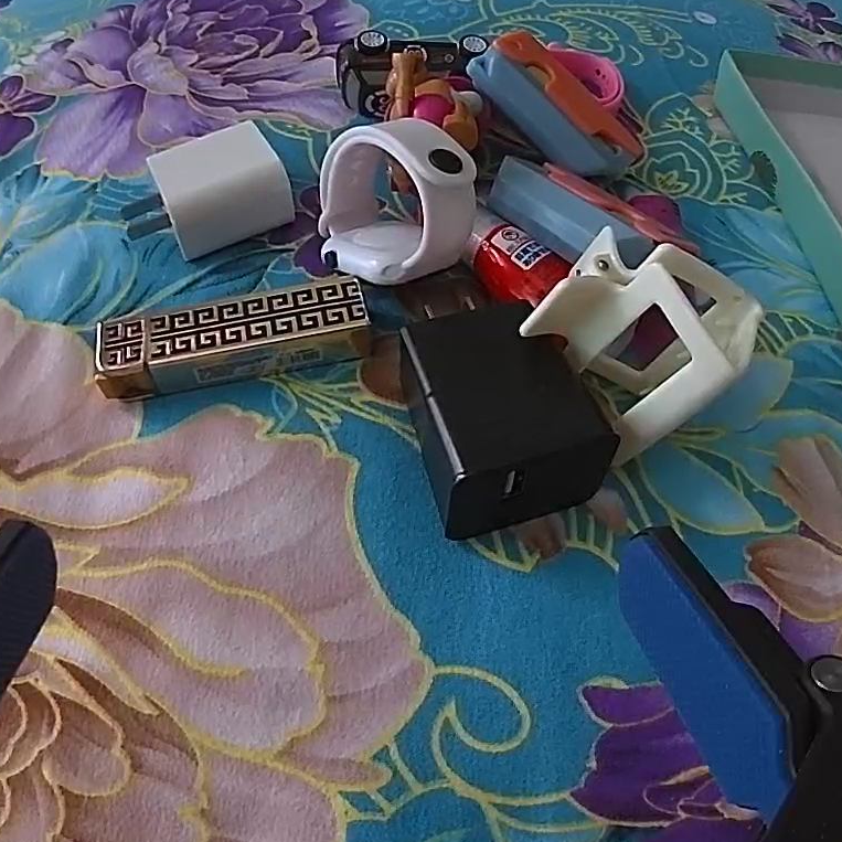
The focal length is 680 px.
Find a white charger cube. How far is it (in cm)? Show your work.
Position in the image: (224, 184)
Edge pixels: (163, 210), (281, 164)
Size in the image = √((281 - 163)² + (210 - 164)²) = 127 px
Physical size ≈ 4.2 cm
Depth = focal length · physical size / size in the image = 680 · 4.2 / 127 = 22.5 cm
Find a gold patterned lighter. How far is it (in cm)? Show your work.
Position in the image: (286, 329)
Edge pixels: (96, 366), (366, 313)
Size in the image = √((366 - 96)² + (366 - 313)²) = 275 px
Physical size ≈ 7.9 cm
Depth = focal length · physical size / size in the image = 680 · 7.9 / 275 = 19.5 cm
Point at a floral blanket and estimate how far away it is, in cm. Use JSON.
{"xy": [298, 737], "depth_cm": 13.1}
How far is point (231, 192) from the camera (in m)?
0.22
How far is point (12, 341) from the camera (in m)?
0.21
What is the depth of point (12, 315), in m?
0.22
